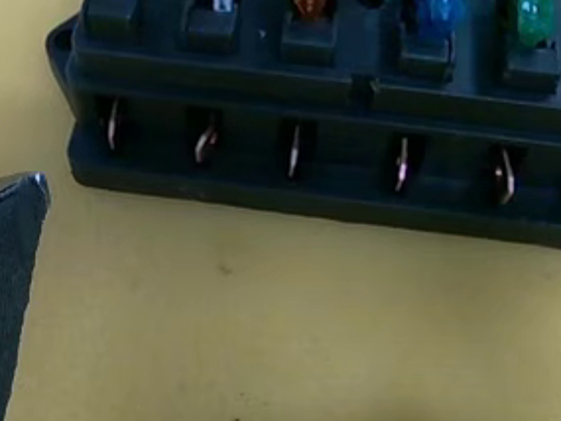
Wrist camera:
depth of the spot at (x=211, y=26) Approximately 0.12 m.
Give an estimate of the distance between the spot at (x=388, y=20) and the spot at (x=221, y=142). About 0.03 m apart.
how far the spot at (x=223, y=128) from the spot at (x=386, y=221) 0.03 m or so.
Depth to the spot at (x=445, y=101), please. Roughly 0.12 m from the viewpoint.
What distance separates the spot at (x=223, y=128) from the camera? Maybe 0.13 m.
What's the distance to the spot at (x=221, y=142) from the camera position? Looks like 0.13 m.
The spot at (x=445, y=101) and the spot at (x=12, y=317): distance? ~0.07 m
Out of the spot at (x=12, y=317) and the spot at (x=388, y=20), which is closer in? The spot at (x=12, y=317) is nearer.
